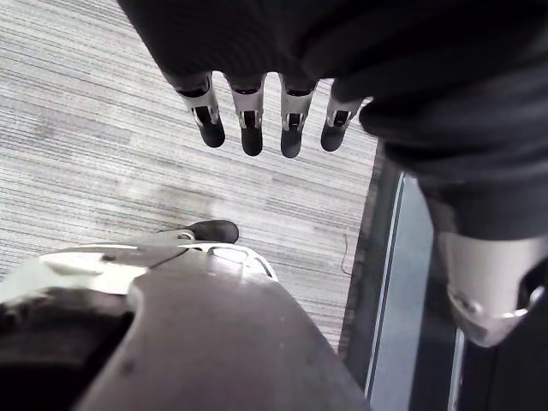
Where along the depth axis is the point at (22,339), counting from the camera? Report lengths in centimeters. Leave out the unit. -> 7.0
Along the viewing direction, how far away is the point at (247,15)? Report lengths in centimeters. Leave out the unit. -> 6.3
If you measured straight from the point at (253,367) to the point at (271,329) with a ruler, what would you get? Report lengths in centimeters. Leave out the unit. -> 1.3
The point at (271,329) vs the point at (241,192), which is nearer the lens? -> point at (271,329)
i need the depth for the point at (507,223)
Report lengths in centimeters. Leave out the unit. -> 6.3
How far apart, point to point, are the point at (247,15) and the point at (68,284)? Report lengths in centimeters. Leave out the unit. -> 10.7
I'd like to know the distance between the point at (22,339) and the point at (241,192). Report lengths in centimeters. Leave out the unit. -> 51.1
